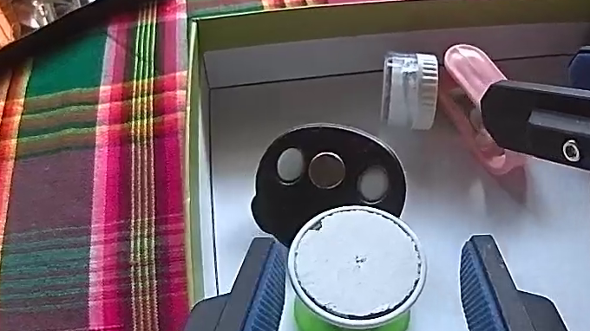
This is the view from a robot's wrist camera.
From the image, the width of the ribbed cap near column 410, row 90 is estimated at two centimetres.
Comparing the green spool near column 358, row 289 with the ribbed cap near column 410, row 90, the object at greater depth is the ribbed cap.
The range from the camera to the black disc near column 328, row 172 is fifteen centimetres.
